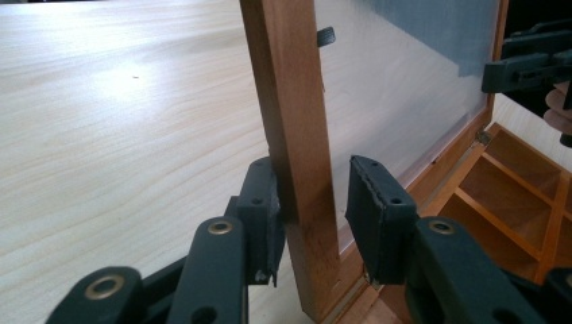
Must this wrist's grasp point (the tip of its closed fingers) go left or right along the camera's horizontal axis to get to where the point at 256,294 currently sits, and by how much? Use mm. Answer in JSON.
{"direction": "left", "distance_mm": 26}

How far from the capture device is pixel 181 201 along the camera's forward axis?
7.29 inches

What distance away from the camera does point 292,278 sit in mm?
174

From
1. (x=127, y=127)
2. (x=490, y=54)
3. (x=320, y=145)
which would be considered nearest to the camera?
(x=320, y=145)

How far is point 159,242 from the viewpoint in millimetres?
165

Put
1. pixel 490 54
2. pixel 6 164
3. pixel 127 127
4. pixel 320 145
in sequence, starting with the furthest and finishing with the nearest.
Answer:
pixel 490 54, pixel 127 127, pixel 6 164, pixel 320 145

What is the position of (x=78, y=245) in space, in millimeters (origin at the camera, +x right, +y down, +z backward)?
(-109, 43, -152)

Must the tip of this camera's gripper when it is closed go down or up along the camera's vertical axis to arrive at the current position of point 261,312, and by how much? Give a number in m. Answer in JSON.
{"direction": "down", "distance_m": 0.074}

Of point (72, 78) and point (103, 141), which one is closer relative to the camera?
point (103, 141)

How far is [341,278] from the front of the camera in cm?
9.9

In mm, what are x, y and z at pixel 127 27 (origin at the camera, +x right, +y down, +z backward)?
(-159, -134, -290)

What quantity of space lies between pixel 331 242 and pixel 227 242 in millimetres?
41

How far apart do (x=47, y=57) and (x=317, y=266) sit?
27.2 centimetres

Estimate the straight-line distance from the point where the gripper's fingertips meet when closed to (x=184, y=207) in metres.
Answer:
0.104

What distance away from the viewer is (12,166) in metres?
0.168

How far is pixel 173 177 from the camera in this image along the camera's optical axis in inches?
7.67

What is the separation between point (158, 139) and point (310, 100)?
0.550 ft

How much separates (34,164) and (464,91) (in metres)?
0.289

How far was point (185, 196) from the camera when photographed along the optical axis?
0.188 meters

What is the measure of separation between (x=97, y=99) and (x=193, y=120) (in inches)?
2.80

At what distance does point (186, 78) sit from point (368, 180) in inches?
8.95

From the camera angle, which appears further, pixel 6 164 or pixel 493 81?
pixel 493 81

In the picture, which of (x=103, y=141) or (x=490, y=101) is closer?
(x=103, y=141)

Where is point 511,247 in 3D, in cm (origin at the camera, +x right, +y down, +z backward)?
(13.5, 5.1, -17.4)

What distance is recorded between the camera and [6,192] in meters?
0.159

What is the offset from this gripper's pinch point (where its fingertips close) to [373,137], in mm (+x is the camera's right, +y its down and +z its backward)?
(26, -18, -7)

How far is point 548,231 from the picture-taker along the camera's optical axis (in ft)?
0.601
